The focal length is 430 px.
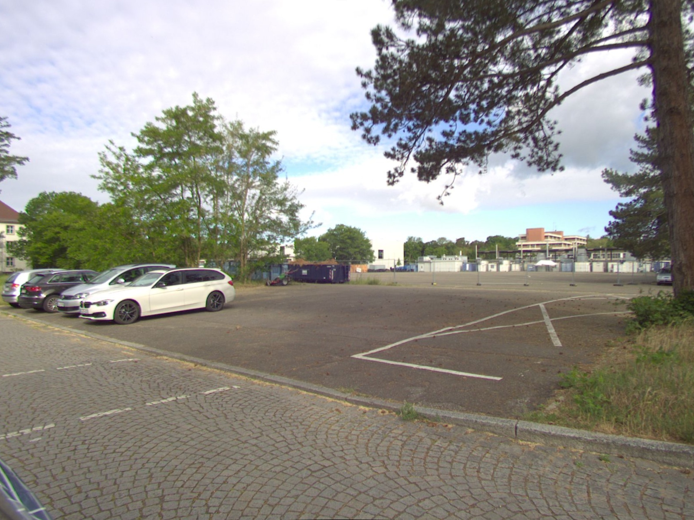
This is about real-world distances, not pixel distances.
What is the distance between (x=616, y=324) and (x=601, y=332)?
1.42 meters

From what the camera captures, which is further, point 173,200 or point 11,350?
point 173,200

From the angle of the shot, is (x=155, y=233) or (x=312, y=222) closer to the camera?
(x=155, y=233)

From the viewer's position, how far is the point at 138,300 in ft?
39.2

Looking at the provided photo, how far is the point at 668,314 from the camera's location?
357 inches

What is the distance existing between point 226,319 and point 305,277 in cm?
2495

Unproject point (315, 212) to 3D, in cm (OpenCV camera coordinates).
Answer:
(-205, -292, 2750)

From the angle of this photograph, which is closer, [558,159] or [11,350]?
[11,350]

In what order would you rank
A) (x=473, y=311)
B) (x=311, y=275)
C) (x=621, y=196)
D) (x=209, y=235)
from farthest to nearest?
1. (x=621, y=196)
2. (x=311, y=275)
3. (x=209, y=235)
4. (x=473, y=311)

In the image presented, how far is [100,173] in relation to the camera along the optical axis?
19.5m

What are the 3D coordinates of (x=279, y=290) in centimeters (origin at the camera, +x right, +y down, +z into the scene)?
(-365, 162, 2341)

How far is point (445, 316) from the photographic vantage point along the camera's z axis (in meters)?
11.6

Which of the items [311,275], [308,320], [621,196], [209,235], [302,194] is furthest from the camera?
[621,196]

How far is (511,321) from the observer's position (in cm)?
1046

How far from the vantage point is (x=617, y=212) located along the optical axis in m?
39.5

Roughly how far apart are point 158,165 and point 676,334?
22303 millimetres

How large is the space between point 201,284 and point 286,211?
13.8 meters

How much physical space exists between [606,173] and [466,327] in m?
41.3

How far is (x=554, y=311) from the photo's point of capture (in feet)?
39.6

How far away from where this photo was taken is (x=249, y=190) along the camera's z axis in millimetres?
24363

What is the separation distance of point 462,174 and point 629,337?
6.49 metres

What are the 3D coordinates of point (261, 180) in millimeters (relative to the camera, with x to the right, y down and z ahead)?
(-5163, -4671, 25942)

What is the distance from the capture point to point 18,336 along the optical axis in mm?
9953
